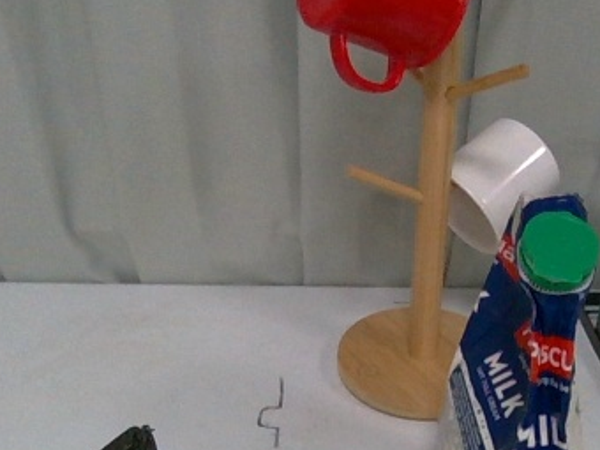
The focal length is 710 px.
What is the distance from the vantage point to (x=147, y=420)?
480 millimetres

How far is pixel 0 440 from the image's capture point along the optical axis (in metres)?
0.47

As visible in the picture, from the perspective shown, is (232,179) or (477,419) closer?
(477,419)

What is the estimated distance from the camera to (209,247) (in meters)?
0.60

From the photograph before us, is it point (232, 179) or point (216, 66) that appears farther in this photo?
point (232, 179)

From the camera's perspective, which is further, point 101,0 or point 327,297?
point 327,297

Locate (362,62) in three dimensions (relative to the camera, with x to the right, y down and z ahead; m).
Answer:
(0.040, -0.101, 0.448)

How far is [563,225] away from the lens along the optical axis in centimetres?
26.7

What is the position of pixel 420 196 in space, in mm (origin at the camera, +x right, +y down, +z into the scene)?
(77, -18, 446)

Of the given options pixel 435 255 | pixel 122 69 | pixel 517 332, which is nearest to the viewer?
pixel 517 332

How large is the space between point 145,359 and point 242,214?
13.7 centimetres

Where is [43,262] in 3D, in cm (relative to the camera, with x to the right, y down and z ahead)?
(-22.0, 3.3, 62.7)

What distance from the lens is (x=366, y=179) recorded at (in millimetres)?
422

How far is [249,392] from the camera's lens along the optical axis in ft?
1.64

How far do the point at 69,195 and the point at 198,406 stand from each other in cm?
20.9

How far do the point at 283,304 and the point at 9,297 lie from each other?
9.33 inches

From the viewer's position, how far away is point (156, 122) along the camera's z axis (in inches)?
21.03

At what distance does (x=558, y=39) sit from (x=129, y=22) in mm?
290

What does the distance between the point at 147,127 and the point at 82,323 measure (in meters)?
0.17

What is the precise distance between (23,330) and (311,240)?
24.2cm

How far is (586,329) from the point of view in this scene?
547 mm

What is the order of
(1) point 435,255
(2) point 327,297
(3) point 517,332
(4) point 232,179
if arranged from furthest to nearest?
(2) point 327,297 > (4) point 232,179 > (1) point 435,255 > (3) point 517,332

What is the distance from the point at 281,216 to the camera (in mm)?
579
